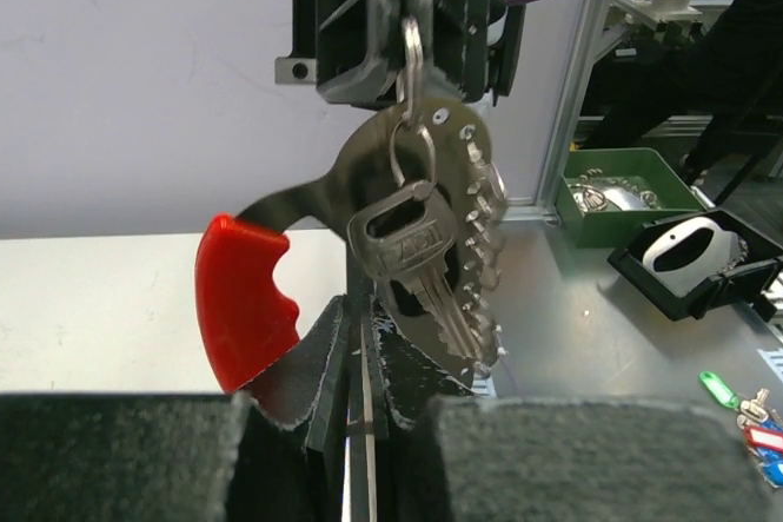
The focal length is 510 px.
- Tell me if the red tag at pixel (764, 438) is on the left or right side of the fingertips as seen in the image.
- Right
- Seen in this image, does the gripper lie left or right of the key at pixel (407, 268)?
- Left
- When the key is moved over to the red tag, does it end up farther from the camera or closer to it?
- Closer
